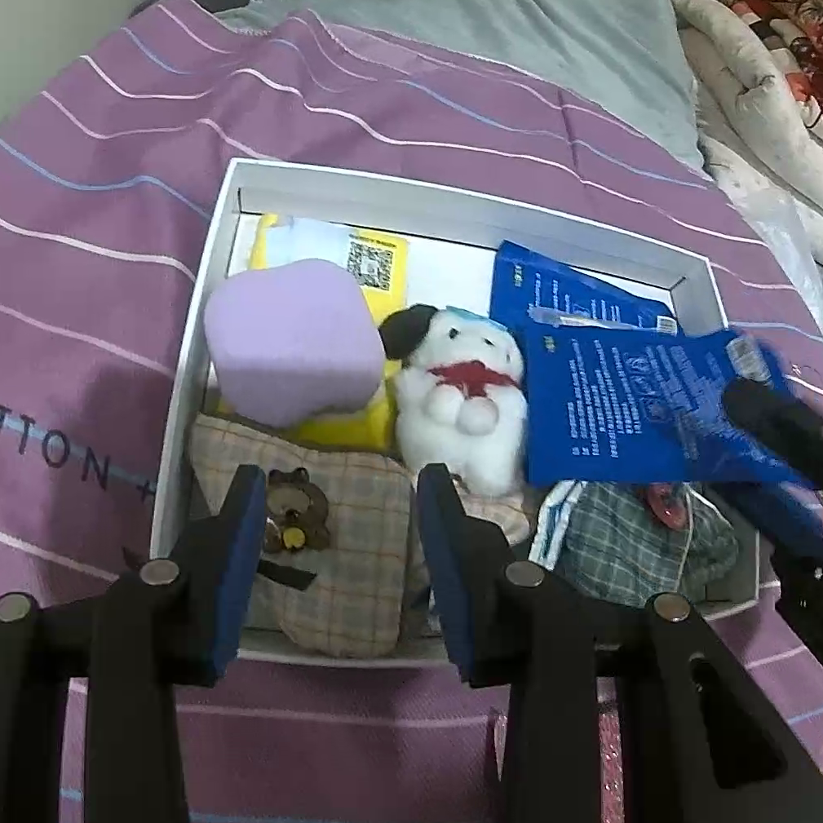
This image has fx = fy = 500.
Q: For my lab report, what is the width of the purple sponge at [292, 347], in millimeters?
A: 62 mm
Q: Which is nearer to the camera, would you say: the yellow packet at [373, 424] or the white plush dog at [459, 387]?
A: the white plush dog
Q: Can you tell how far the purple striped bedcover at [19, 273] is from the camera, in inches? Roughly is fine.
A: 7 in
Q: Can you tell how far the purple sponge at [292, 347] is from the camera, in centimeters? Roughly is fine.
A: 18 cm
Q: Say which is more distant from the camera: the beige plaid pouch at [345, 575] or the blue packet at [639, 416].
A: the blue packet
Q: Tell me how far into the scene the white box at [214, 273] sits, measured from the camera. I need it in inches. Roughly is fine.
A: 8 in
